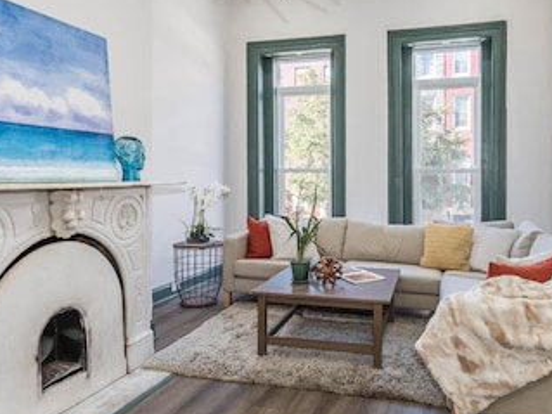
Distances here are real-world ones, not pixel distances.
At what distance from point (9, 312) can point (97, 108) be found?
127 cm

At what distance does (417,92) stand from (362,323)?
9.28 ft

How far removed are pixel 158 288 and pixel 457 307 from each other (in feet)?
10.3

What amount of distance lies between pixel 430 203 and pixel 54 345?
413cm

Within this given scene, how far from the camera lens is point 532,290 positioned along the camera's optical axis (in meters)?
2.26

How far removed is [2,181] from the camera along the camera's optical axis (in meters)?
2.34

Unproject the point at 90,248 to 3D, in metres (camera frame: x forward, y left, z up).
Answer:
(2.80, 1.04, -0.23)

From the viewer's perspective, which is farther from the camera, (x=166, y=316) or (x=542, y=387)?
(x=166, y=316)

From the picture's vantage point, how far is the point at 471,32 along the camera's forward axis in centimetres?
505

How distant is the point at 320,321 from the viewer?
4.03 m

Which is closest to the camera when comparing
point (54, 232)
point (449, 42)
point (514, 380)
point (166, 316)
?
point (514, 380)

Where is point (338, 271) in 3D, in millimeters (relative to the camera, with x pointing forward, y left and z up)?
(3542, -459, -461)

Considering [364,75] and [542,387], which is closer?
[542,387]

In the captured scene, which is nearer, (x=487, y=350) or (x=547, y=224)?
(x=487, y=350)

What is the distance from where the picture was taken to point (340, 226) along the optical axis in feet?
16.3

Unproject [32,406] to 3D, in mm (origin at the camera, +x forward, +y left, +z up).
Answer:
(2433, 1178, -960)

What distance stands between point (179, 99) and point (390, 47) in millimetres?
2390

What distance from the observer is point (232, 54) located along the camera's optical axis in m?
5.90

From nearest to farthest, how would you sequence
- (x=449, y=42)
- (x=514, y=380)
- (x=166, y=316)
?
(x=514, y=380) < (x=166, y=316) < (x=449, y=42)

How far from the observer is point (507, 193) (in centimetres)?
506

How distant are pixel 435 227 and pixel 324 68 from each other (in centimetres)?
242

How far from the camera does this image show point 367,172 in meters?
5.49

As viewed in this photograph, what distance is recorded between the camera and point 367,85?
5.43 meters
